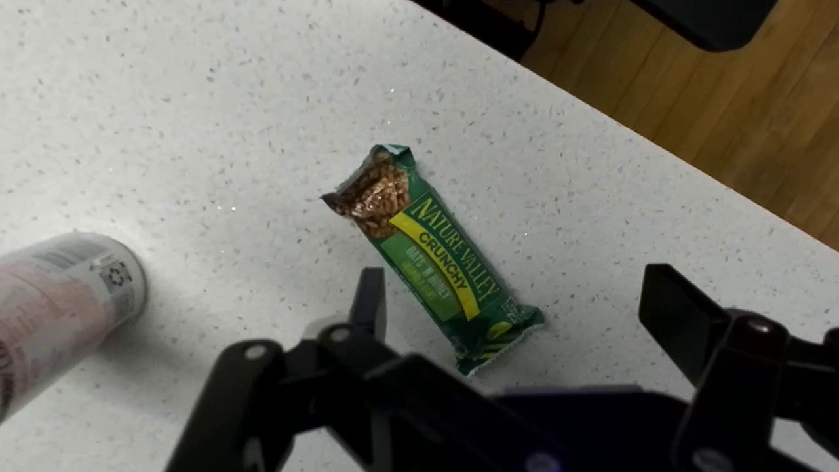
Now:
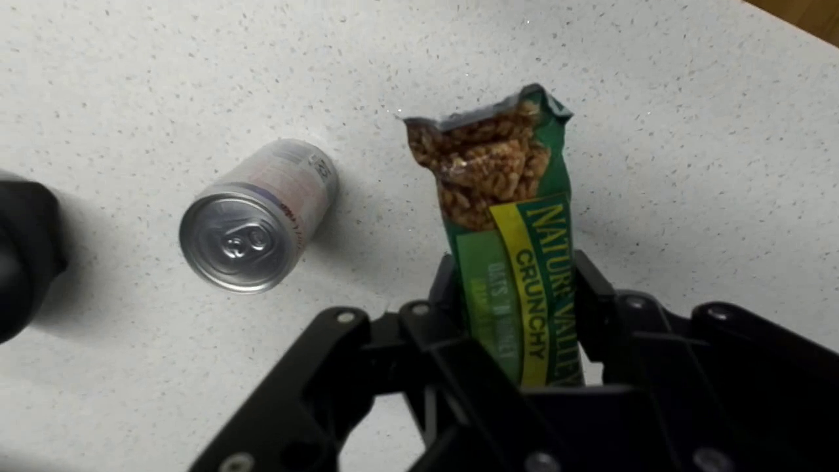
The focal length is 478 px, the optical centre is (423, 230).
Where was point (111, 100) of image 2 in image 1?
out of view
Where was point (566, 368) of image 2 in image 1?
moved
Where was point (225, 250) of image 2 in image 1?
out of view
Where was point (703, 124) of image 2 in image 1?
[585, 252]
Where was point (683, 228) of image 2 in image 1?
[569, 368]
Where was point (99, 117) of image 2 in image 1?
out of view
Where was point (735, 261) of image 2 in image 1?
hidden
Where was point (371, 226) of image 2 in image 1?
[192, 347]
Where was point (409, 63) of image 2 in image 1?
[248, 156]
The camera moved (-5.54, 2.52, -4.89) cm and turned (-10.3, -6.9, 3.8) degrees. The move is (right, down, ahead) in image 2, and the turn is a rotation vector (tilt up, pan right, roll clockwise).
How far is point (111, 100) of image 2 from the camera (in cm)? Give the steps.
In image 1: out of view, so can't triangulate
Estimated depth ~ 30.5 cm
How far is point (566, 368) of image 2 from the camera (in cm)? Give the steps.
In image 1: it moved, so can't triangulate
Estimated depth ~ 15.1 cm
